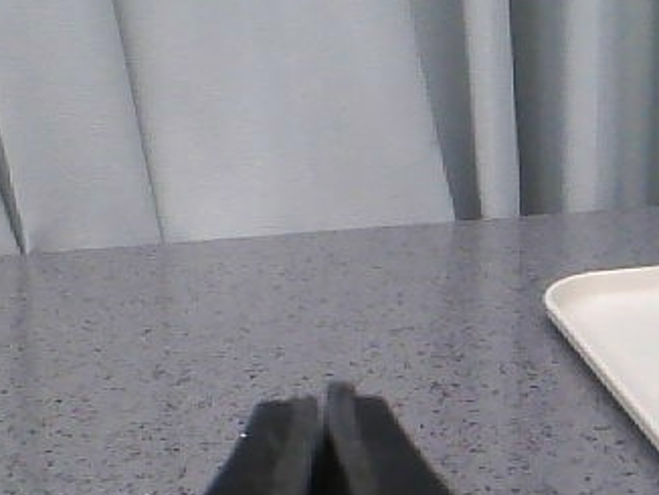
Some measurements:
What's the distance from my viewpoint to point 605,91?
The depth is 610 millimeters.
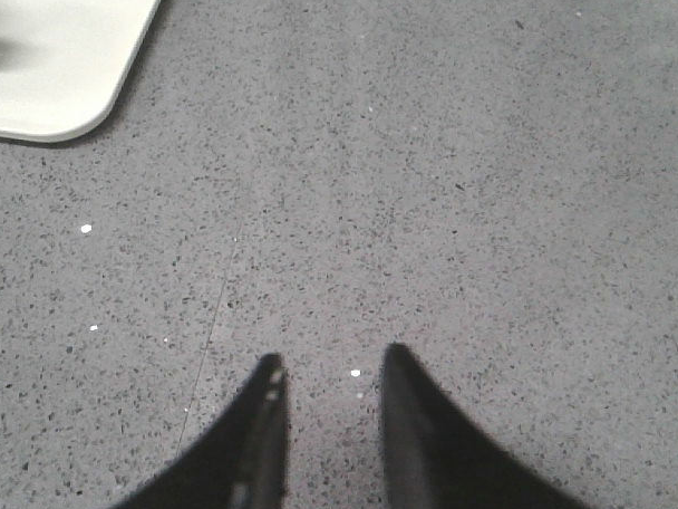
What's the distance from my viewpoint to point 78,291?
The depth is 270 millimeters.
